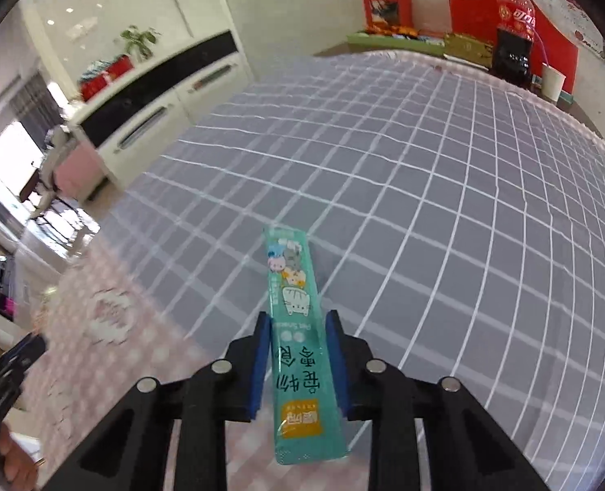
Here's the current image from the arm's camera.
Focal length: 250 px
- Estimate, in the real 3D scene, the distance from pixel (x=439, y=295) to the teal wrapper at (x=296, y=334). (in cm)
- It comes to 9.7 cm.
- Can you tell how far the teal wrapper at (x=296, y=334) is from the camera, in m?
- Somewhere near 0.117 m.
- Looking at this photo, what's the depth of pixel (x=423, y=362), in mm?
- That's 123 mm.
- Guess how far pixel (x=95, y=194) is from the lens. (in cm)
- Roughly 196.4 cm.
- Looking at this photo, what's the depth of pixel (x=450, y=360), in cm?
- I'd estimate 11.9 cm.
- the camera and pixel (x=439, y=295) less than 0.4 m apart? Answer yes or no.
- Yes
